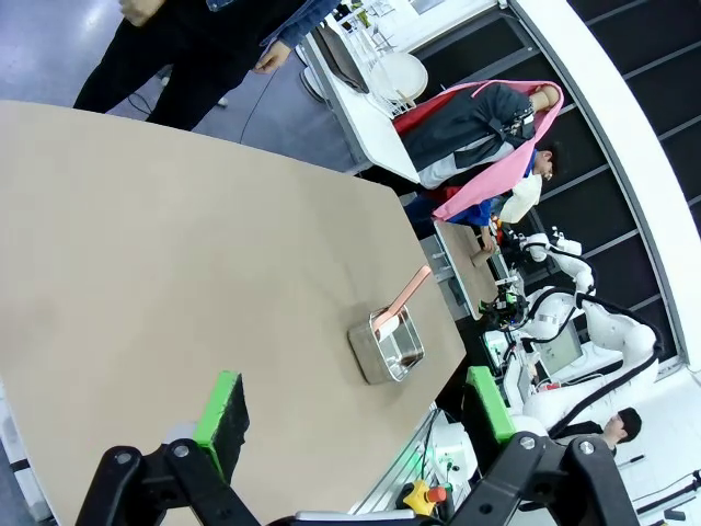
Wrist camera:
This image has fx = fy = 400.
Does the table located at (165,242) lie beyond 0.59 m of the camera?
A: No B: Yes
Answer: A: No
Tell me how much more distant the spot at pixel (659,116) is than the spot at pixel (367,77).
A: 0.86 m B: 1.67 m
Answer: B: 1.67 m
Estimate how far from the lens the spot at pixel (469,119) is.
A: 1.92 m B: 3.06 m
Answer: A: 1.92 m
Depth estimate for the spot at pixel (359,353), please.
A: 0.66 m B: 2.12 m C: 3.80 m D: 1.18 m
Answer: A: 0.66 m
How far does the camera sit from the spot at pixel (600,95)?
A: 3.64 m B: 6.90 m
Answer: A: 3.64 m
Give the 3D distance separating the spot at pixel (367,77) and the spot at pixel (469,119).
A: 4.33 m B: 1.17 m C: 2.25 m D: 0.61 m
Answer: D: 0.61 m
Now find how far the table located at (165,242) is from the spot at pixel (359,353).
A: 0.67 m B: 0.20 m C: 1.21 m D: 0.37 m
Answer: D: 0.37 m
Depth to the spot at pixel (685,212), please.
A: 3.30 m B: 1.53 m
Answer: A: 3.30 m
